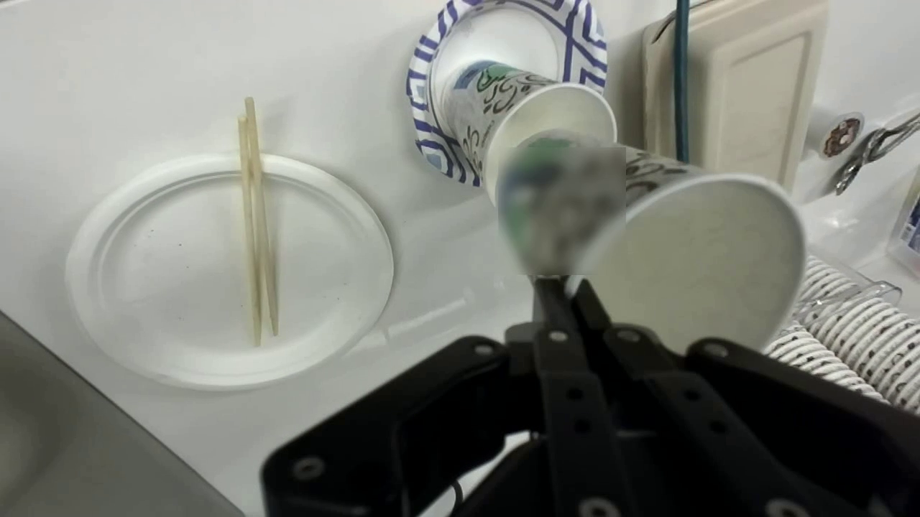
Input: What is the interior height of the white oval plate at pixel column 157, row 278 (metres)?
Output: 0.014
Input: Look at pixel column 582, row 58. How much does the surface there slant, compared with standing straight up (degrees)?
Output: 27
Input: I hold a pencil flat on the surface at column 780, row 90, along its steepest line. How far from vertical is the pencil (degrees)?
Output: 88
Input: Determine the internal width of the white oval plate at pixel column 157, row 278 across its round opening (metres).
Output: 0.207
